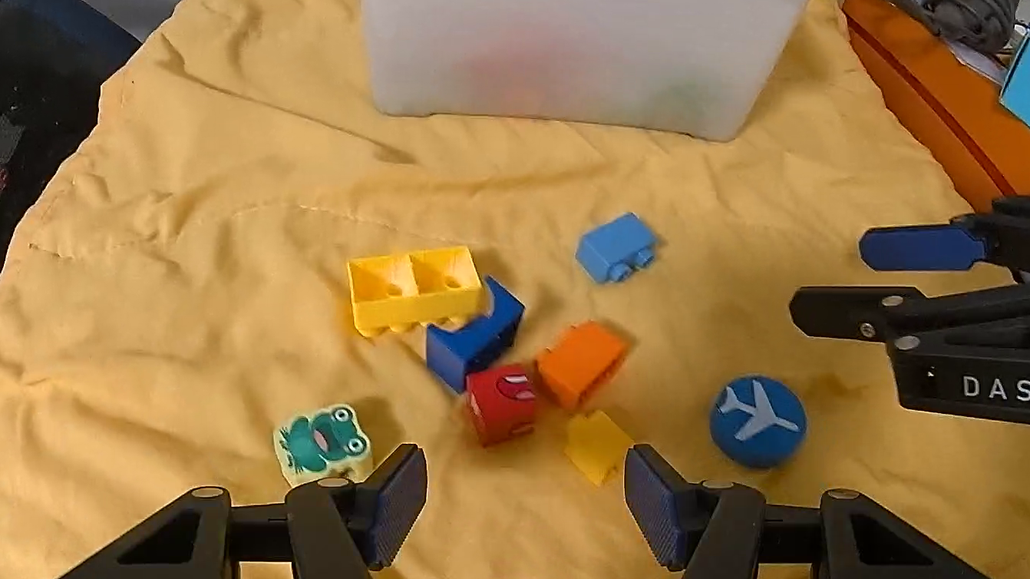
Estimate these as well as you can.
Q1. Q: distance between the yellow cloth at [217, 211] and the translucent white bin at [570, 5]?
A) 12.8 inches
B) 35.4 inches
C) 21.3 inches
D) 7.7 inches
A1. D) 7.7 inches

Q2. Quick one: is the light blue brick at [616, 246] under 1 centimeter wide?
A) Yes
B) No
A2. B) No

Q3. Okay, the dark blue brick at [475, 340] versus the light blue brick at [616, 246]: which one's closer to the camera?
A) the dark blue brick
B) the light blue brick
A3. A) the dark blue brick

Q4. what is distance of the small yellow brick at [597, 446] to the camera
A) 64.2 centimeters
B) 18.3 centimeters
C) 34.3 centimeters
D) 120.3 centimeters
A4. B) 18.3 centimeters

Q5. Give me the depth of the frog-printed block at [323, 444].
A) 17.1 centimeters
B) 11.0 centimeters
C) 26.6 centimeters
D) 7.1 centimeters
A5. A) 17.1 centimeters

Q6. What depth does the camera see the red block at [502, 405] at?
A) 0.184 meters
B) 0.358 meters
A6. A) 0.184 meters

